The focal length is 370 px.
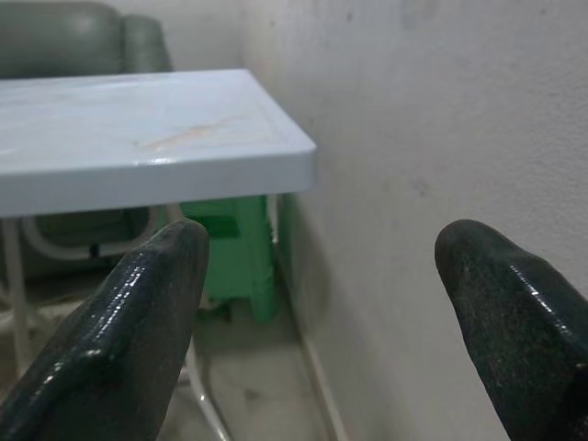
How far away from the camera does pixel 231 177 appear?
34.9 centimetres

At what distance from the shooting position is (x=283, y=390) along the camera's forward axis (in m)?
0.93

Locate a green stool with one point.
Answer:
(243, 249)

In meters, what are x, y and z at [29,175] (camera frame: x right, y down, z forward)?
(-0.224, -0.035, 0.314)

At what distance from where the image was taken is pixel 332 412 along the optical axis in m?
0.82

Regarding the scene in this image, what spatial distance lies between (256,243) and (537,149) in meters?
0.82

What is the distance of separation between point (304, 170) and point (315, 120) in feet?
1.52

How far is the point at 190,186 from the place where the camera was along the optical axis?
34.4 centimetres

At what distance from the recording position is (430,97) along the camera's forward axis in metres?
0.38

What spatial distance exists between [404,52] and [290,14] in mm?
552

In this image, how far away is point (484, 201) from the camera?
1.042 ft

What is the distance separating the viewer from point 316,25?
723 mm

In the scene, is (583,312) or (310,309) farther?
(310,309)

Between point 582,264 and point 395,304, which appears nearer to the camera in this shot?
point 582,264

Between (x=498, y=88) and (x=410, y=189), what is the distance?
0.522 feet

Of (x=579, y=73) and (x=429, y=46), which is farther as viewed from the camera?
(x=429, y=46)

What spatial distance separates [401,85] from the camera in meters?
0.43

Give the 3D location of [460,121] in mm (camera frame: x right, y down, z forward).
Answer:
(153, -86, 338)
